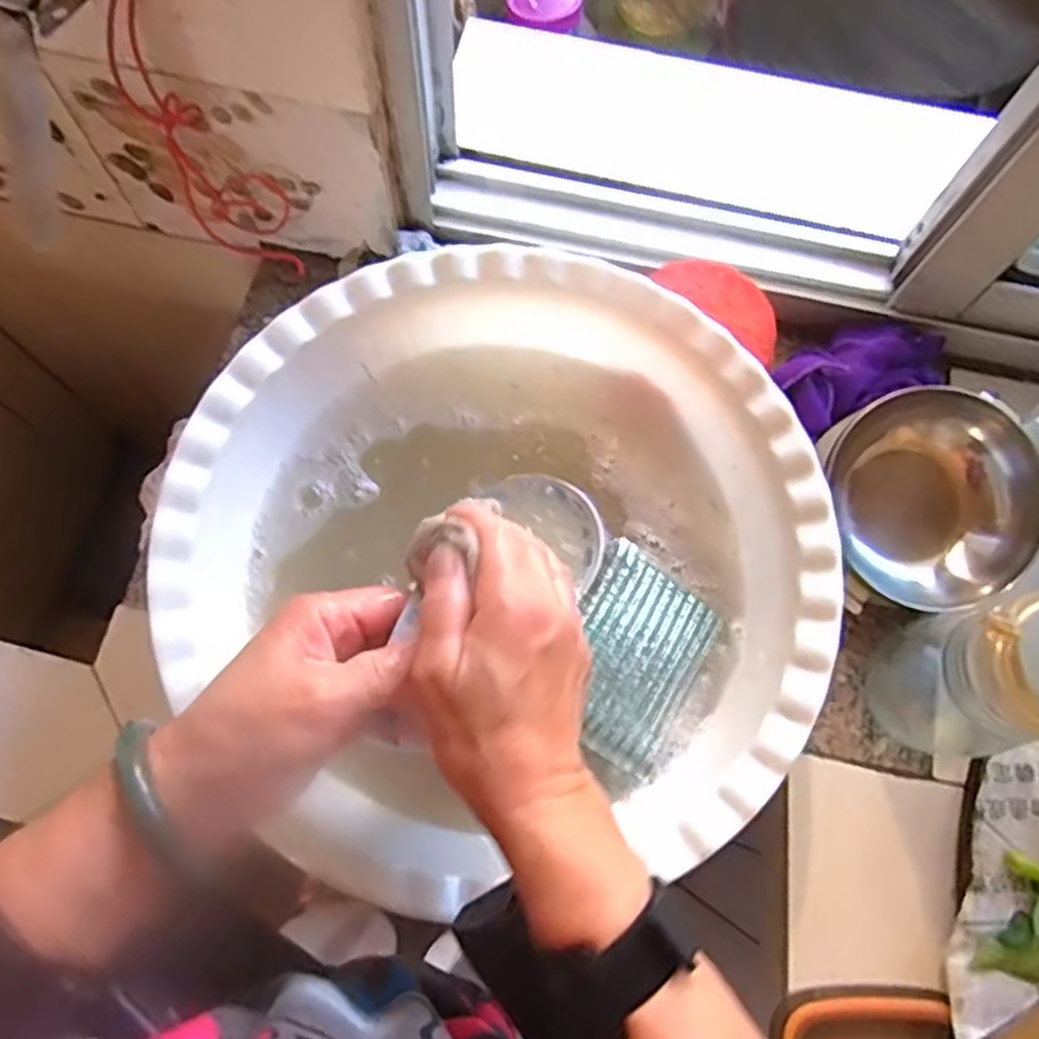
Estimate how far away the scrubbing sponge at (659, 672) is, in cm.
48.1
